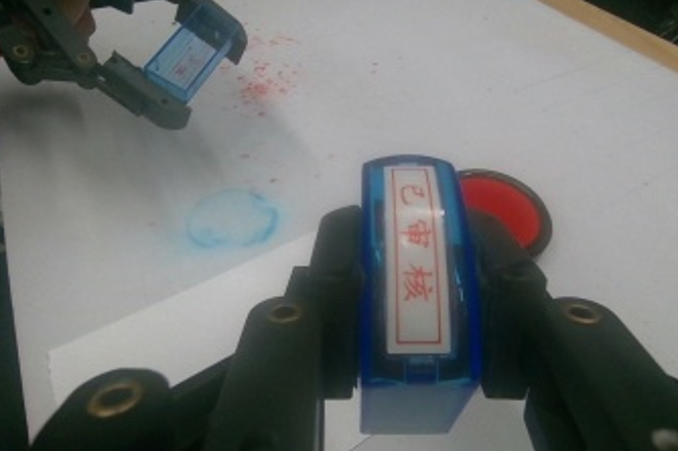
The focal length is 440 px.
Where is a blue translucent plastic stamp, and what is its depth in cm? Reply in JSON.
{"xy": [421, 368], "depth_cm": 7.9}
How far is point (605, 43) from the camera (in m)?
0.411
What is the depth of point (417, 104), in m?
0.324
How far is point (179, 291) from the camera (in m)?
0.210
